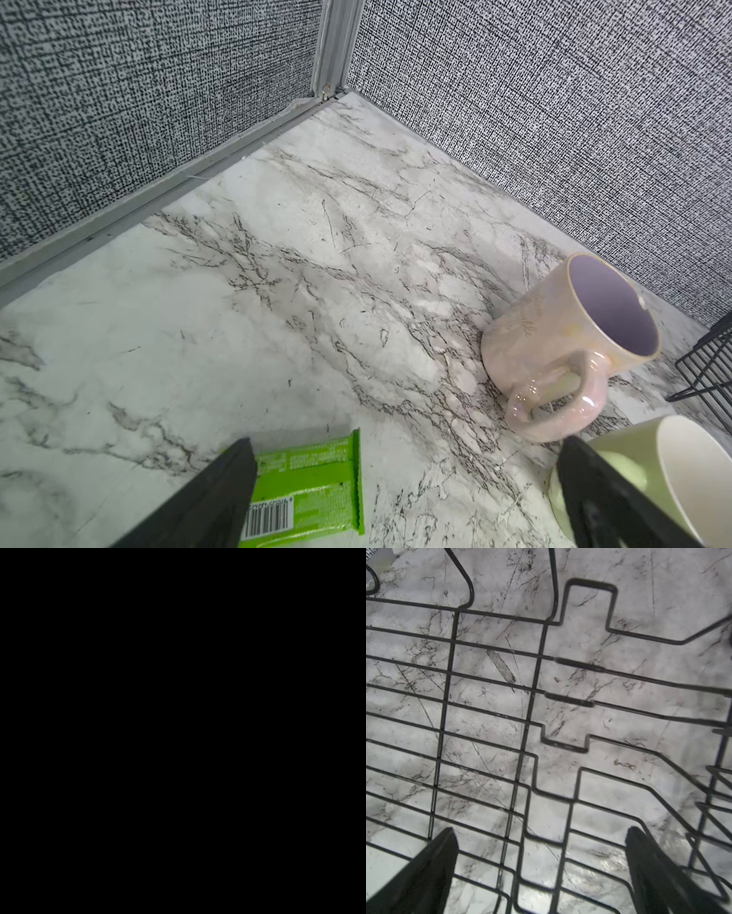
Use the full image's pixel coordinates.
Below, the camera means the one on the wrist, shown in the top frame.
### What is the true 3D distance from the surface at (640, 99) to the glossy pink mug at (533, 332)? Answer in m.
0.408 metres

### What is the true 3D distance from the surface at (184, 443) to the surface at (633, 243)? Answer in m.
0.660 metres

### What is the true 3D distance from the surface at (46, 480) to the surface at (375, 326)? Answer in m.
0.201 metres

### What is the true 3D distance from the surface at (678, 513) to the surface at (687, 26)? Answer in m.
0.504 metres

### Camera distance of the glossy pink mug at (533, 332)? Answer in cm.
22.5 centimetres

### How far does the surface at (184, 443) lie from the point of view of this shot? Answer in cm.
19.1 centimetres

